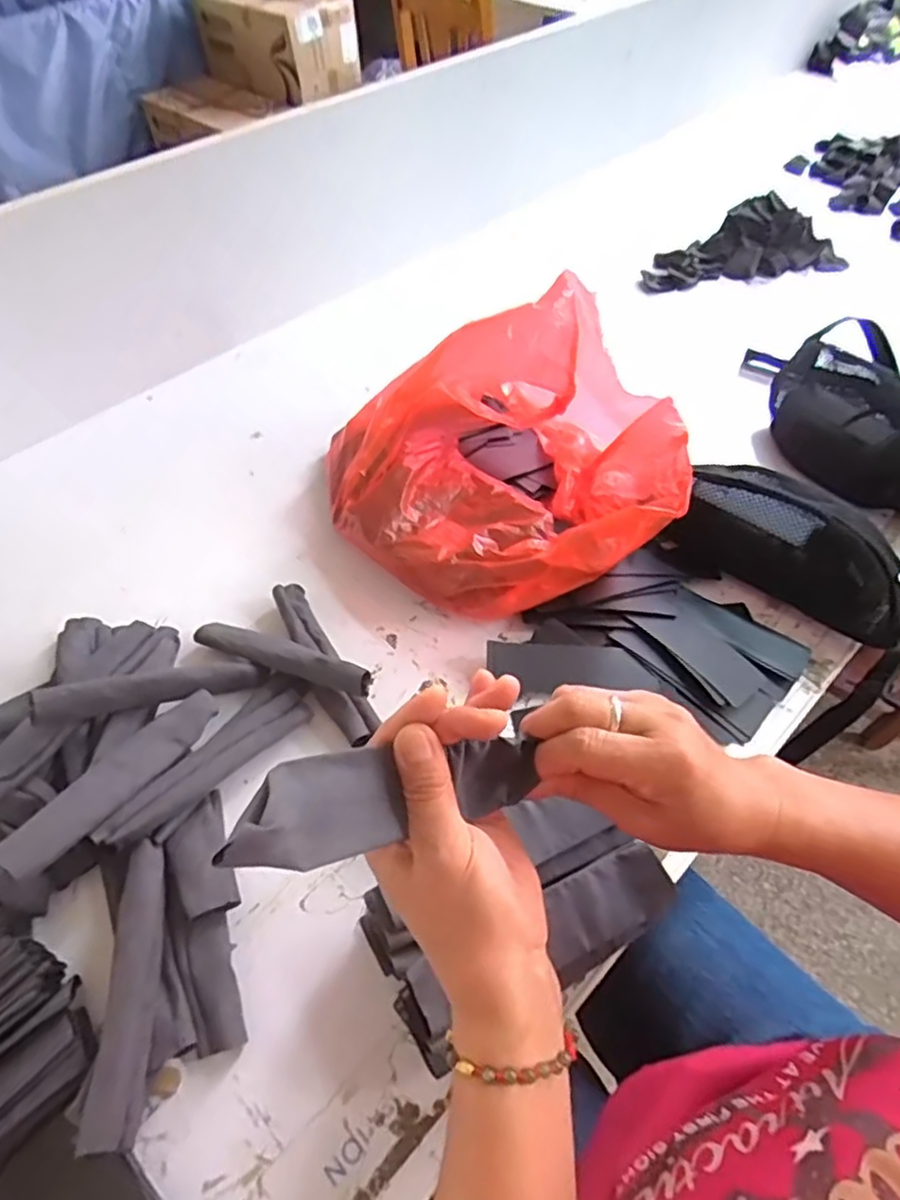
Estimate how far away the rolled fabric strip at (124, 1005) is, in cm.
43.7
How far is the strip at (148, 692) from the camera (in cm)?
55.1
